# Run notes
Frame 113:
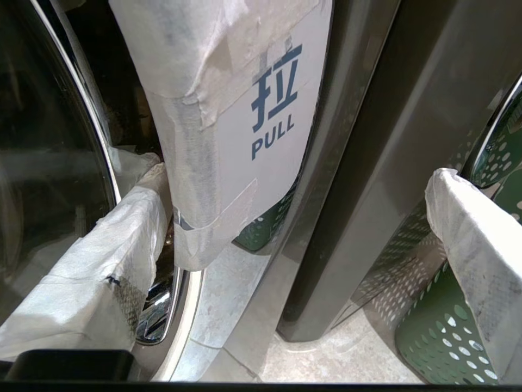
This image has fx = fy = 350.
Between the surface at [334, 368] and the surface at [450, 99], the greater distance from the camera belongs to the surface at [334, 368].
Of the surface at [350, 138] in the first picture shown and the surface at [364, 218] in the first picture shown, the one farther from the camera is the surface at [364, 218] in the first picture shown.
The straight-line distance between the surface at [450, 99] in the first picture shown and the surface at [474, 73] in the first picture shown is 2.0 centimeters.
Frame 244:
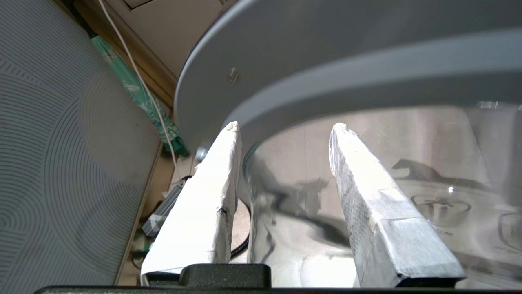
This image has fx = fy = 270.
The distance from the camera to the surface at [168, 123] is 123.6 centimeters.
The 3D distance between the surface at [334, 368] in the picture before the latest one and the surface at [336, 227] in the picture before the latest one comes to 41.2 centimeters.
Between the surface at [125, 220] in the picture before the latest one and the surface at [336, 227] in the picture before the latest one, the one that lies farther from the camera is the surface at [336, 227] in the picture before the latest one.
